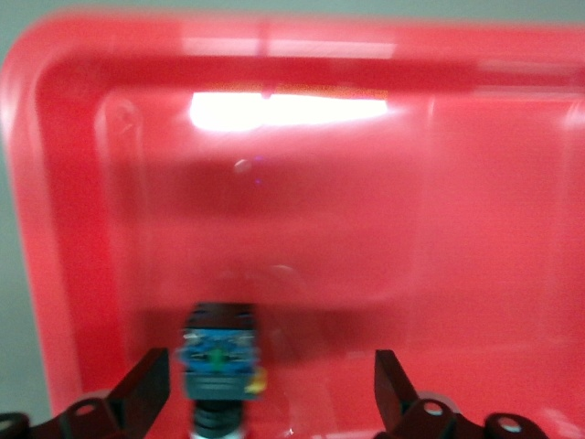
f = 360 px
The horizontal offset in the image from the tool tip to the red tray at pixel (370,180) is 4.9 cm right.
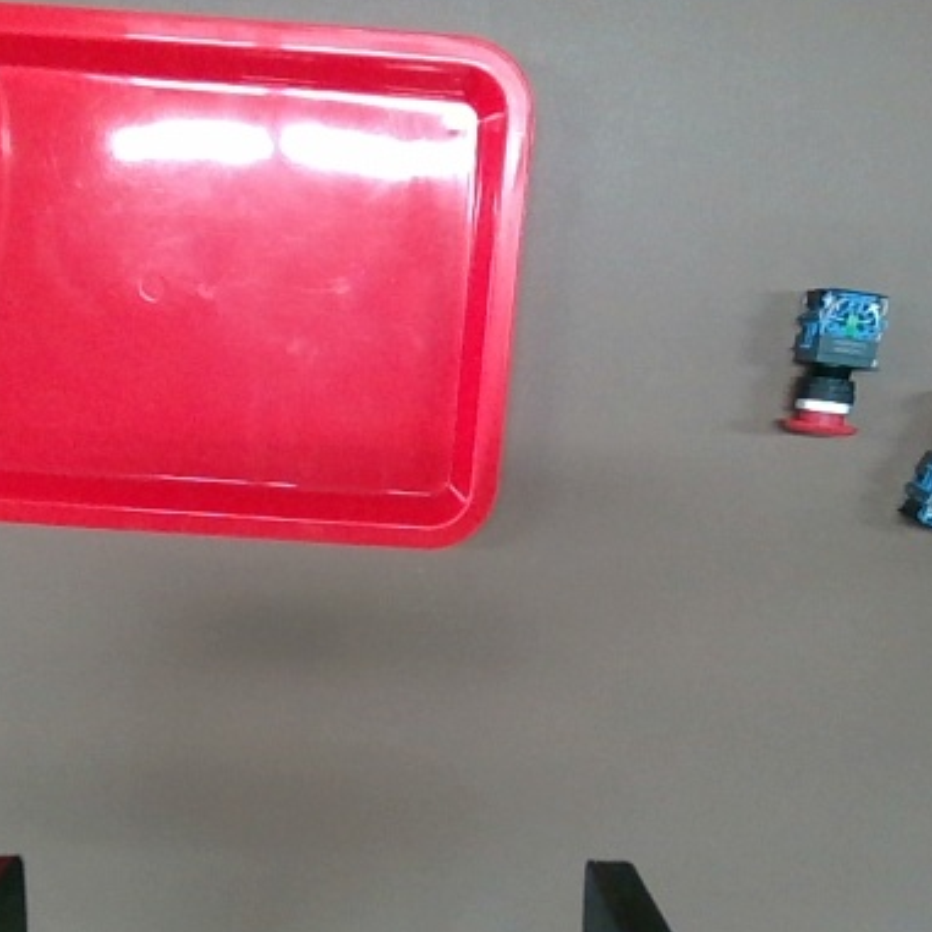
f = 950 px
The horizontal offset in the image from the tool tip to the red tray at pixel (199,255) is 8.2 cm left.
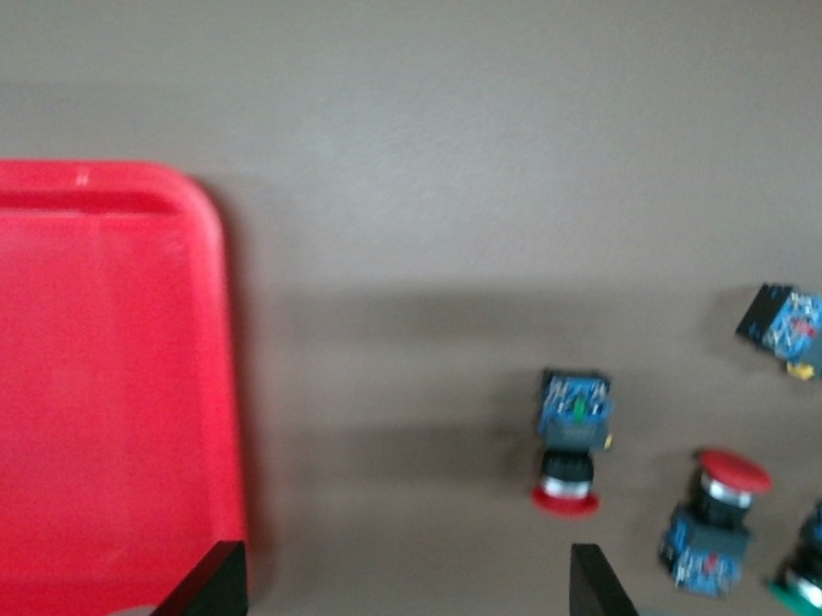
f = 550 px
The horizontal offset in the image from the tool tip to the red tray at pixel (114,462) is 18.2 cm left.
